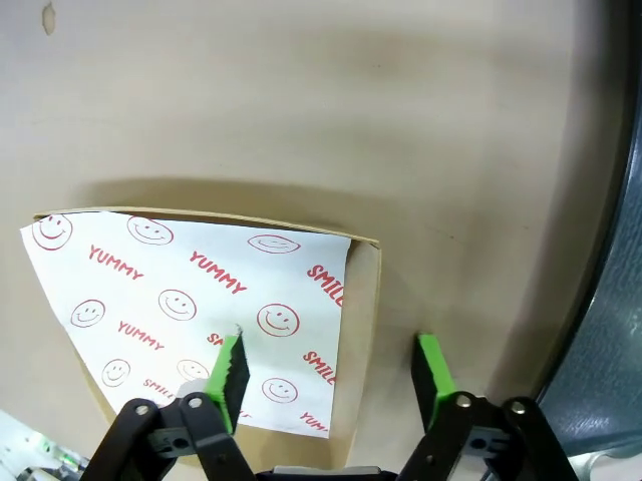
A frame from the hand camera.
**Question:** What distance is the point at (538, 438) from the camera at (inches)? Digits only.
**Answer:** 2.9

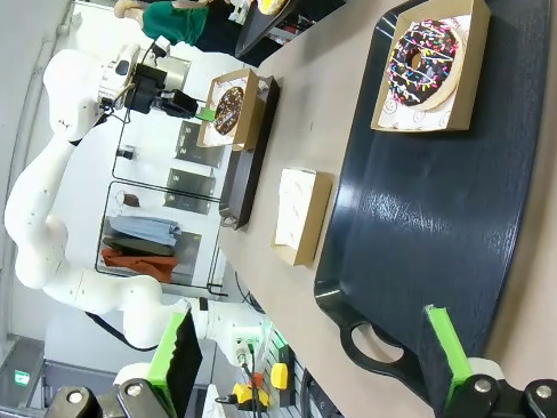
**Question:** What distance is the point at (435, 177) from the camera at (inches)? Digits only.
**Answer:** 14.9

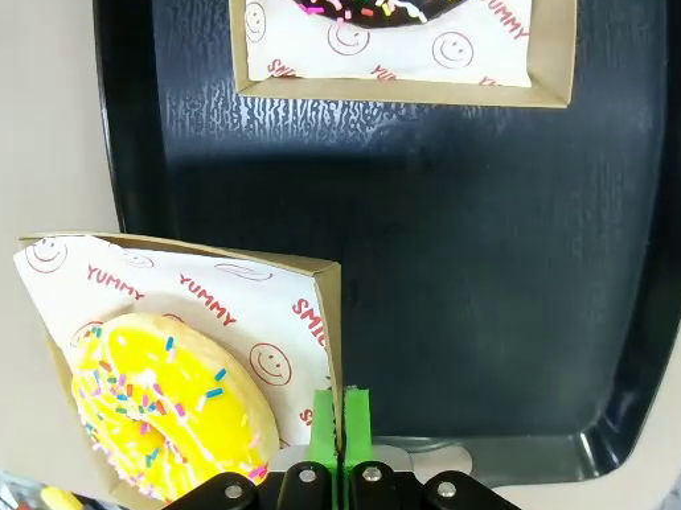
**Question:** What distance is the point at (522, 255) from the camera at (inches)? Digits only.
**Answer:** 9.0

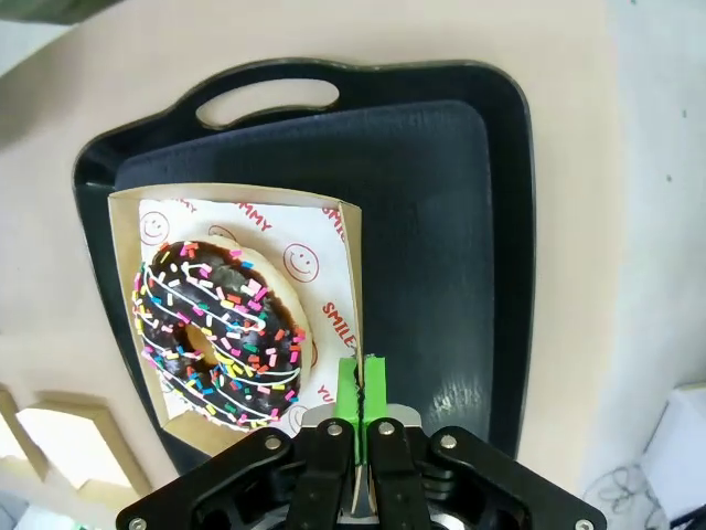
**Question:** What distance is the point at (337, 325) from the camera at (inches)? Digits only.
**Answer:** 6.4

